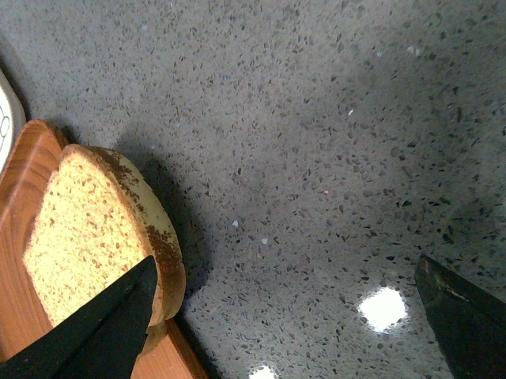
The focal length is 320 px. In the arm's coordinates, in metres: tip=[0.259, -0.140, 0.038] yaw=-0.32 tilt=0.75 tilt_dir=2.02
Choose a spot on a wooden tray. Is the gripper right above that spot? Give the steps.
Wooden tray: at (34, 158)
Going straight down, the gripper lands at: (322, 245)
Offset right in the image ~ -0.234 m
Offset up in the image ~ 0.045 m
Image right, in the arm's axes = (cos(yaw), sin(yaw)) = (cos(-0.32), sin(-0.32)) = (0.949, -0.315)
Image up, in the arm's axes = (-sin(yaw), cos(yaw)) = (0.315, 0.949)
Move = offset right * image right + offset up * image up = -0.234 * (0.949, -0.315) + 0.045 * (0.315, 0.949) = (-0.208, 0.116) m
New position = tip + move = (0.259, -0.140) + (-0.208, 0.116) = (0.051, -0.024) m
Length of the move = sqrt((-0.208)**2 + 0.116**2) = 0.238 m
Lined up (within 0.02 m)? 0.238 >= 0.02, so no
